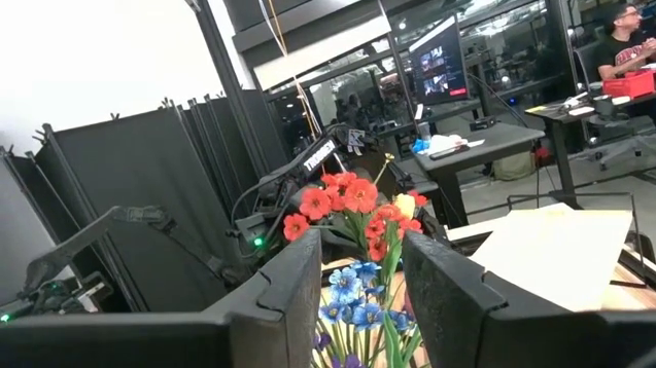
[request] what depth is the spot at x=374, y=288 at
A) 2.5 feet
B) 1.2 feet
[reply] B)
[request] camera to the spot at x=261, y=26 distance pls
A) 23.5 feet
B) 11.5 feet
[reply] B)
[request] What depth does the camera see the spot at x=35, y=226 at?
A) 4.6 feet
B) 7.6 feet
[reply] B)
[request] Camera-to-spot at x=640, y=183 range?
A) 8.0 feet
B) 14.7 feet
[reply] A)
